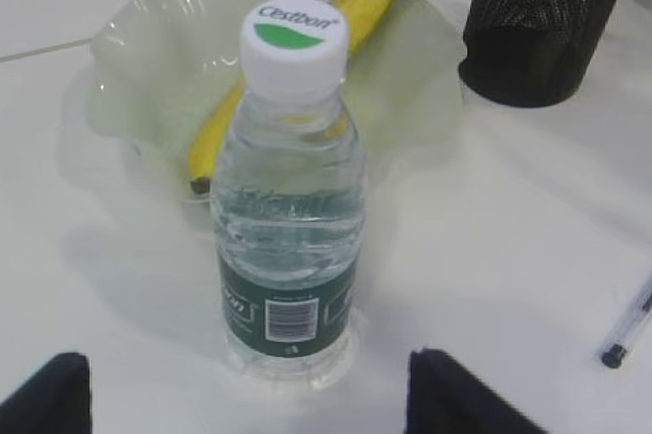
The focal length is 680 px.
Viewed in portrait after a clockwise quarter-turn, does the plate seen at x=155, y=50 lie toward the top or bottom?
Top
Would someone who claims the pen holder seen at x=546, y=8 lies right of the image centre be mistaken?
No
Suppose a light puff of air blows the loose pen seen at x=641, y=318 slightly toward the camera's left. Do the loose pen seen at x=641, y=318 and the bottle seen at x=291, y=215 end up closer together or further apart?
Closer together
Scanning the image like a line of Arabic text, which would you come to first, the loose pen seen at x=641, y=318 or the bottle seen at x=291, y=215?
The loose pen
